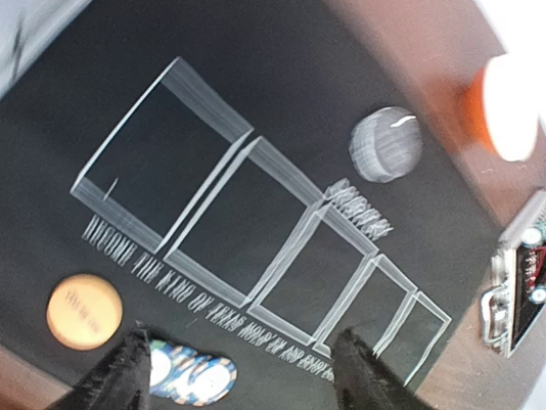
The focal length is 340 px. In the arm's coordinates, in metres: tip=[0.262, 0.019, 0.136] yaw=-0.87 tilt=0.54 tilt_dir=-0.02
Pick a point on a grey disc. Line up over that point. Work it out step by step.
Grey disc: pixel (384, 142)
Going straight down, the gripper lands at: (168, 248)
Gap right in the picture ≈ 0.178 m
Gap up in the picture ≈ 0.073 m
Picture right, in the arm's axes = (cos(yaw), sin(yaw)) = (cos(-0.87), sin(-0.87)) = (0.645, -0.764)
Picture up, in the arm's axes = (-sin(yaw), cos(yaw)) = (0.764, 0.645)
Move = gap right * picture right + gap up * picture up = 0.178 * (0.645, -0.764) + 0.073 * (0.764, 0.645) = (0.171, -0.089) m
New position = tip + move = (0.262, 0.019) + (0.171, -0.089) = (0.433, -0.070) m
Length of the move = sqrt(0.171^2 + (-0.089)^2) = 0.193 m
Already lined up (within 0.02 m)? 0.193 >= 0.02, so no
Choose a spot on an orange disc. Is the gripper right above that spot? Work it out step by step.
Orange disc: pixel (84, 311)
Going straight down, the gripper lands at: (168, 248)
Gap right in the picture ≈ -0.059 m
Gap up in the picture ≈ -0.039 m
Picture right, in the arm's axes = (cos(yaw), sin(yaw)) = (cos(-0.87), sin(-0.87)) = (0.645, -0.764)
Picture up, in the arm's axes = (-sin(yaw), cos(yaw)) = (0.764, 0.645)
Move = gap right * picture right + gap up * picture up = -0.059 * (0.645, -0.764) + (-0.039) * (0.764, 0.645) = (-0.068, 0.020) m
New position = tip + move = (0.262, 0.019) + (-0.068, 0.020) = (0.194, 0.039) m
Length of the move = sqrt((-0.068)^2 + 0.020^2) = 0.071 m
Lined up (within 0.02 m)? 0.071 >= 0.02, so no
